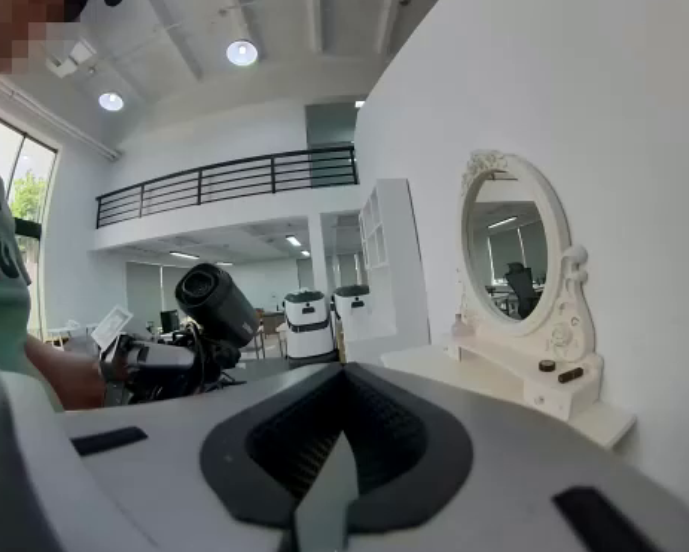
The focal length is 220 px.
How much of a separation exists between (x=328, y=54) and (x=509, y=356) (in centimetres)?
624.0

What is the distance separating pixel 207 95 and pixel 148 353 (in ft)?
20.044

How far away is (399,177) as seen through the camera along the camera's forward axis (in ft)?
5.841

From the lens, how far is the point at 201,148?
3.764 m

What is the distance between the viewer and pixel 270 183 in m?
3.827

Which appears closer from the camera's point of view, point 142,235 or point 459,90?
point 459,90

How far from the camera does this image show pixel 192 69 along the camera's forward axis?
3173mm

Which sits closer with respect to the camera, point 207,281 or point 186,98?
point 207,281

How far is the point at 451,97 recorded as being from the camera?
82.4cm

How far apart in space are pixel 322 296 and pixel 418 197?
79.34 inches

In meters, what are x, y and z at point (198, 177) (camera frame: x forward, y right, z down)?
(3.755, -2.930, -1.927)

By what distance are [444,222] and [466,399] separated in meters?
1.298

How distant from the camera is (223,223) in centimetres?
371.2

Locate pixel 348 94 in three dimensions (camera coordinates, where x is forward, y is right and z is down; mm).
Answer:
(3837, 112, -3776)

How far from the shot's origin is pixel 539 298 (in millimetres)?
623

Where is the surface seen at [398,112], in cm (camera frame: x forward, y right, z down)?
(150.3, 43.8, -129.8)

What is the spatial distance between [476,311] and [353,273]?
4074 millimetres

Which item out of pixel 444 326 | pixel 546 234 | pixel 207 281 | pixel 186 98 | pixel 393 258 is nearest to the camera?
pixel 207 281

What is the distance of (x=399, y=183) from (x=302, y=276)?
4180 mm

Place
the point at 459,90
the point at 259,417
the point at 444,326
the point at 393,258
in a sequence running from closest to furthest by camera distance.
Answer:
the point at 259,417, the point at 459,90, the point at 444,326, the point at 393,258

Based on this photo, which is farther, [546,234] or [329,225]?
[329,225]

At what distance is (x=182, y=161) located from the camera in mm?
3747

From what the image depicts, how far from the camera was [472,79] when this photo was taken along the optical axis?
64.7 centimetres
